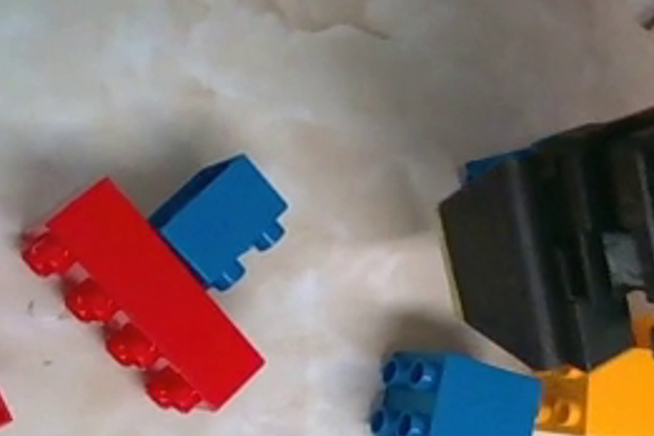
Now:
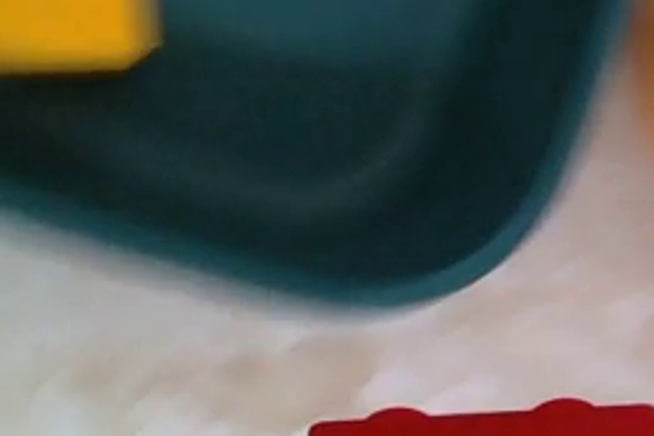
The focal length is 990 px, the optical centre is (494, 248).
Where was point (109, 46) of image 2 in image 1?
out of view
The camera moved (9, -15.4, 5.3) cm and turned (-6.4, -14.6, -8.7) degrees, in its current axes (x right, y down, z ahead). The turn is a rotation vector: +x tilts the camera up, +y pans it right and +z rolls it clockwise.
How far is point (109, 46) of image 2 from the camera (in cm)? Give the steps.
Match in image 1: out of view, so can't triangulate
Depth by eye ≈ 19.7 cm
